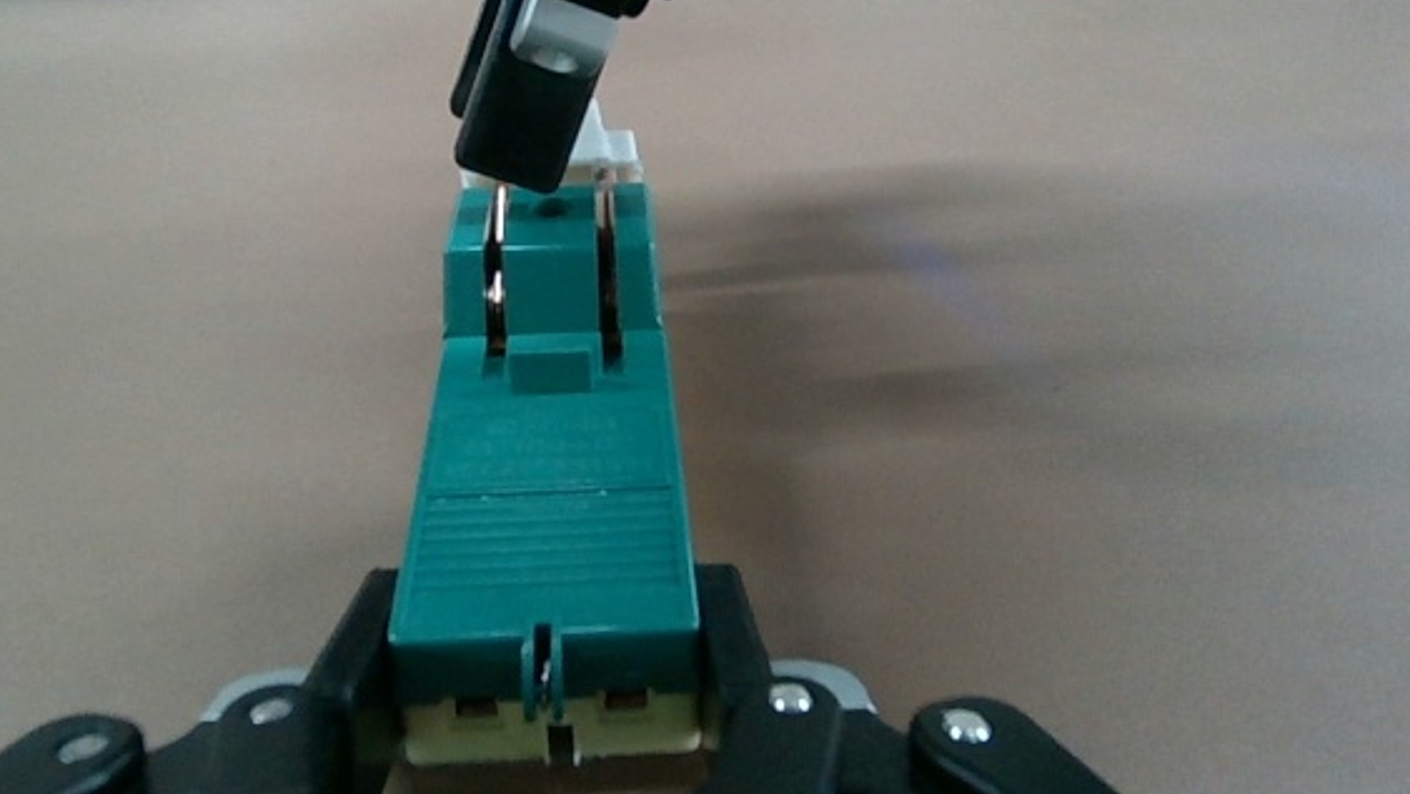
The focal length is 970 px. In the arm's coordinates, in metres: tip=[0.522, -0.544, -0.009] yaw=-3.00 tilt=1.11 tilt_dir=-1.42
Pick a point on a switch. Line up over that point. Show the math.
Switch: pixel (552, 507)
Going straight down, the gripper lands at: (555, 620)
Gap right in the image ≈ 0.002 m
Gap up in the image ≈ -0.005 m (measured parallel to the ground, though from here the point appears above the landing spot)
Image right, in the arm's axes = (cos(yaw), sin(yaw)) = (cos(-3.00), sin(-3.00)) = (-0.990, -0.141)
Image up, in the arm's axes = (-sin(yaw), cos(yaw)) = (0.141, -0.990)
Move = gap right · image right + gap up · image up = 0.002 · (-0.990, -0.141) + (-0.005) · (0.141, -0.990) = (-0.003, 0.005) m
Target = tip + move = (0.522, -0.544) + (-0.003, 0.005) = (0.519, -0.539) m
Length of the move = √((-0.003)² + 0.005²) = 0.006 m
Lined up to begin with (within 0.02 m)? 0.006 < 0.02, so yes
